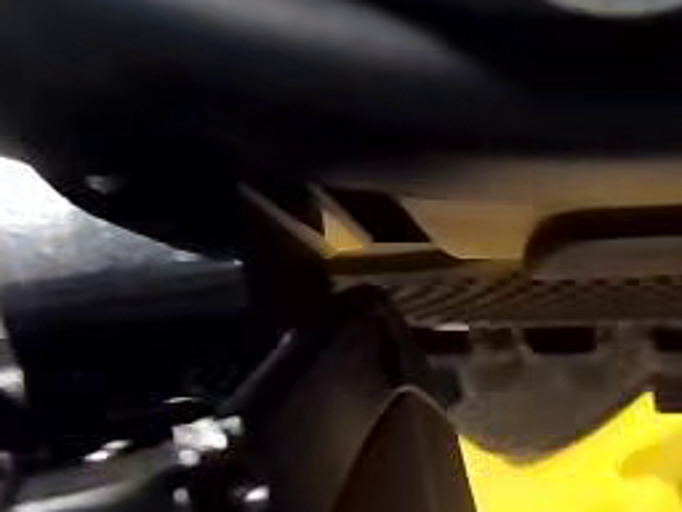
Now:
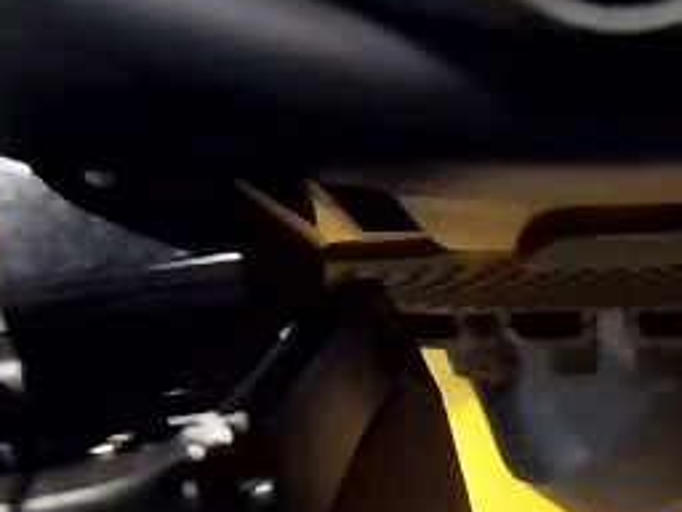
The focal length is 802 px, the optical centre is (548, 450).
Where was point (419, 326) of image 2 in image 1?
on the gripper
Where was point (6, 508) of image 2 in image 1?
on the gripper
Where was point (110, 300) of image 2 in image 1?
on the gripper
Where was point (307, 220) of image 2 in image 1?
on the gripper
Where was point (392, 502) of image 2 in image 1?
on the gripper
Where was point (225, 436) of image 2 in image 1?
on the gripper
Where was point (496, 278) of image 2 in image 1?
on the gripper
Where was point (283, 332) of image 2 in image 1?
on the gripper
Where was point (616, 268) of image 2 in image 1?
on the gripper
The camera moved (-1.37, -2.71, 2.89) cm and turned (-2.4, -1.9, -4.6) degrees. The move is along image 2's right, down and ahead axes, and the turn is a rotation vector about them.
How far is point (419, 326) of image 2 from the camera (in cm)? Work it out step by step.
Same point in image 1: it moves with the camera, so can't triangulate
Estimated depth ≈ 8.8 cm
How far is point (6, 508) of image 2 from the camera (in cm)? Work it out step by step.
Same point in image 1: it moves with the camera, so can't triangulate
Estimated depth ≈ 4.6 cm
